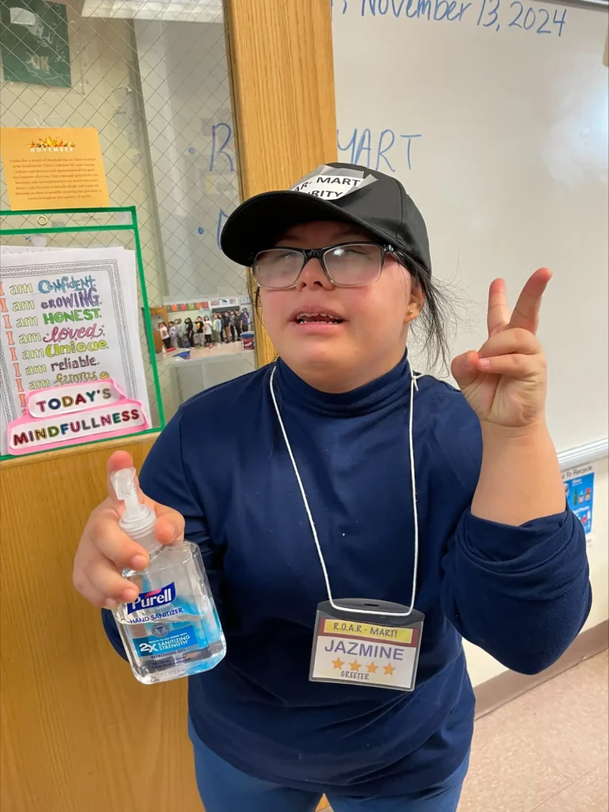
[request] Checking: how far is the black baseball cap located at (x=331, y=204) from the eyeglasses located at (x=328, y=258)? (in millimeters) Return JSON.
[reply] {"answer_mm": 47}
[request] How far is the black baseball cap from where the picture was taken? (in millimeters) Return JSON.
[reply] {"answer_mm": 581}
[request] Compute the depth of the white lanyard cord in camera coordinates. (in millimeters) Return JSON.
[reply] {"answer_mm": 656}
